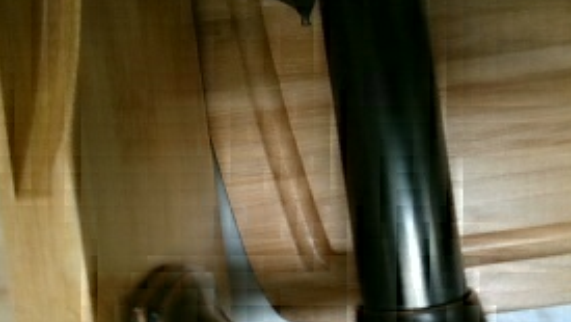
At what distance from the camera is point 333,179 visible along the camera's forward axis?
196 mm

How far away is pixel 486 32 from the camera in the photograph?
19.3cm

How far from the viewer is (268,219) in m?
0.200

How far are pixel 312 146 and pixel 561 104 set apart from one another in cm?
7.8

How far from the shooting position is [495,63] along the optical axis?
0.193 metres

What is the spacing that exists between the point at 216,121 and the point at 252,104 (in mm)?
12

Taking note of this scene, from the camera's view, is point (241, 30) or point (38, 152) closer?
point (38, 152)

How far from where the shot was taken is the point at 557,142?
192 mm

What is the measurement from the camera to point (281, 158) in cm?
20.0

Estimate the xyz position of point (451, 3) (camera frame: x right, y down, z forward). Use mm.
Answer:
(51, -49, 194)

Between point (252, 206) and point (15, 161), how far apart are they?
0.334ft

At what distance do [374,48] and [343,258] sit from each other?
105mm

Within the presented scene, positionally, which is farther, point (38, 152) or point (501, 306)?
point (501, 306)

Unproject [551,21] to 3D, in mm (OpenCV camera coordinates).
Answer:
(82, -43, 191)

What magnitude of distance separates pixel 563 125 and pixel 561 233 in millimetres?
33

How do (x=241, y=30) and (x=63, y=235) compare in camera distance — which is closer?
(x=63, y=235)

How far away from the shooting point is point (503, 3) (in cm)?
19.3

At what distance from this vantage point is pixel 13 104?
0.105 m

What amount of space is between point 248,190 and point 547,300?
0.325 ft

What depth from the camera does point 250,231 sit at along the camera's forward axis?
0.658 feet

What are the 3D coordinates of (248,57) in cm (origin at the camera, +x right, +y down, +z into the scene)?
(-1.1, -3.2, 19.9)
